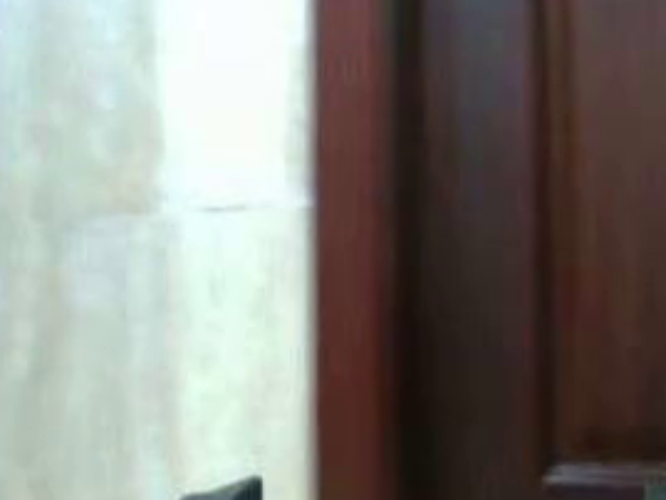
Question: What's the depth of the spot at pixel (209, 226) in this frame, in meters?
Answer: approximately 0.787m

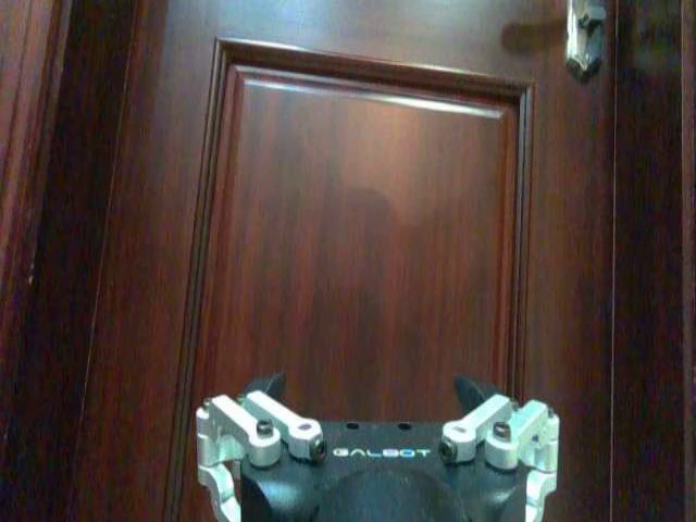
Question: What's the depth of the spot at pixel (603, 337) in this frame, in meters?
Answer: approximately 0.468m

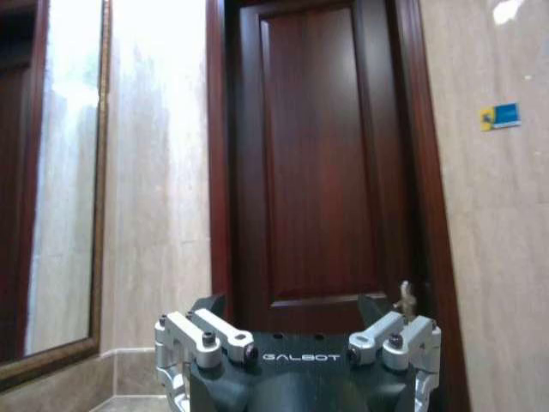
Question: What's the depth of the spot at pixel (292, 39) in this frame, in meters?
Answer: approximately 1.193m

